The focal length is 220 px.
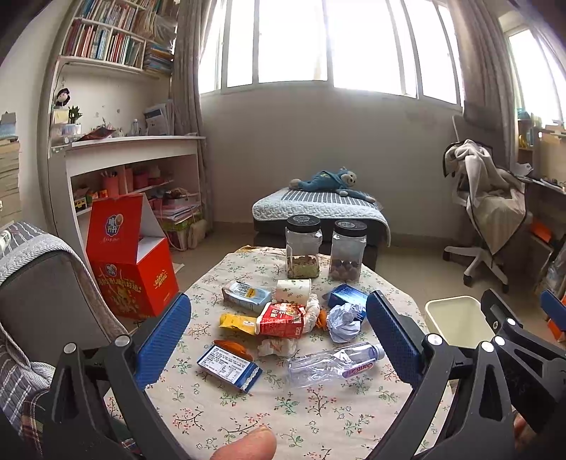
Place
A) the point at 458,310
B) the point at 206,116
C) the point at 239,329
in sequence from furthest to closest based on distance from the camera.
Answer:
the point at 206,116
the point at 458,310
the point at 239,329

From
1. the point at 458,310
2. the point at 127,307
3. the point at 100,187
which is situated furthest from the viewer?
the point at 100,187

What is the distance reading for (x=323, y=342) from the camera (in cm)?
39.0

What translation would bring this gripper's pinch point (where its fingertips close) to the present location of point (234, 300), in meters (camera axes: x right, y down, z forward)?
(-0.107, 0.124, 0.368)

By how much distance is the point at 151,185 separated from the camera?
1.243m

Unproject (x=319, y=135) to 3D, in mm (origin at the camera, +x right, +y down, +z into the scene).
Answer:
(263, -633, 1283)

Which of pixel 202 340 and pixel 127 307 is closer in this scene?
pixel 202 340

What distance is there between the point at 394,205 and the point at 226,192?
3.926 ft

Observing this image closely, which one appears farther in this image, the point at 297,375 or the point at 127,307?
the point at 127,307

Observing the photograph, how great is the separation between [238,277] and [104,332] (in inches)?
15.64

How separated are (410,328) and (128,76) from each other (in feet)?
5.451

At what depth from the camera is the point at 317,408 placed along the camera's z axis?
0.831 ft

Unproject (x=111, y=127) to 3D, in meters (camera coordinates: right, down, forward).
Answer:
(-1.012, -0.648, 0.905)

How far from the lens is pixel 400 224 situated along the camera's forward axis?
1370mm

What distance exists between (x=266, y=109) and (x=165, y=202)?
0.897 metres

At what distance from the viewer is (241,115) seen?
132.4 centimetres

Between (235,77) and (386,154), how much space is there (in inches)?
46.49

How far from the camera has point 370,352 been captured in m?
0.307

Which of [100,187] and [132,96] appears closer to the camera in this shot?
[100,187]

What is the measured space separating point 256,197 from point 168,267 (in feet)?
2.734

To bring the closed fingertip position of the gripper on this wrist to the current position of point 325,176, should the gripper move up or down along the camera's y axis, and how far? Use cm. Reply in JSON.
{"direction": "up", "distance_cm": 34.5}

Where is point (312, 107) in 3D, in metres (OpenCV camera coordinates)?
(0.218, -0.818, 1.221)

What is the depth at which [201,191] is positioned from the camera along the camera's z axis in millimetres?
1475

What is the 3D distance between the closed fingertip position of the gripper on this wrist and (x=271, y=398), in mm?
269

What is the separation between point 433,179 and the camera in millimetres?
1201

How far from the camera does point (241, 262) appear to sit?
2.282 ft

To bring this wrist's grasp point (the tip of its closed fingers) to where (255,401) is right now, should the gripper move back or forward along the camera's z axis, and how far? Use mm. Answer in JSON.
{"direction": "forward", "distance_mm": 138}
